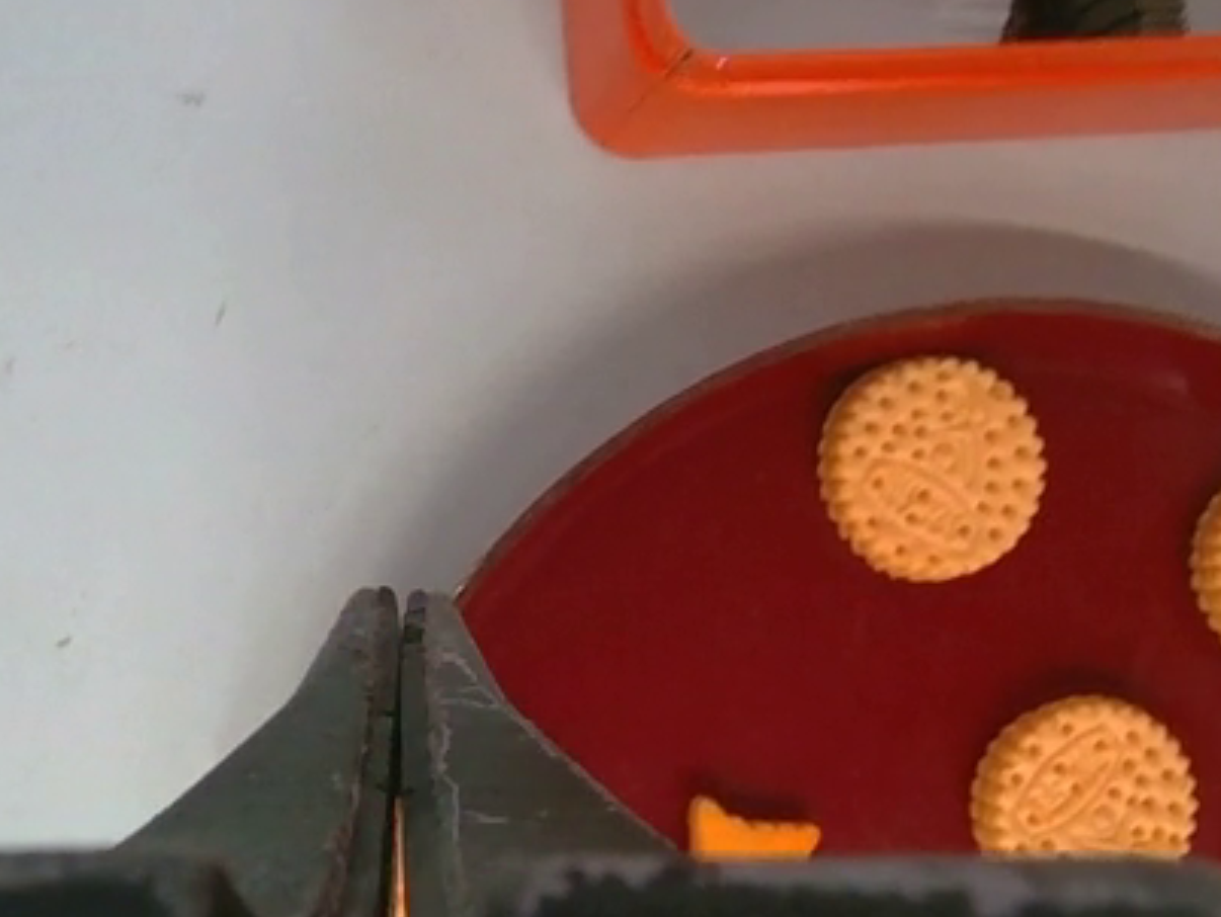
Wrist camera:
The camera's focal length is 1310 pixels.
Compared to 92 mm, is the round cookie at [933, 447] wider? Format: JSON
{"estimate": false}

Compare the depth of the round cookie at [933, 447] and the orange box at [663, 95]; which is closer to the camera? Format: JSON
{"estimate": "orange box"}

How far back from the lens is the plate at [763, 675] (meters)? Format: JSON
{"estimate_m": 0.281}

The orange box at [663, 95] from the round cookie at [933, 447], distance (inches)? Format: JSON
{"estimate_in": 3.9}

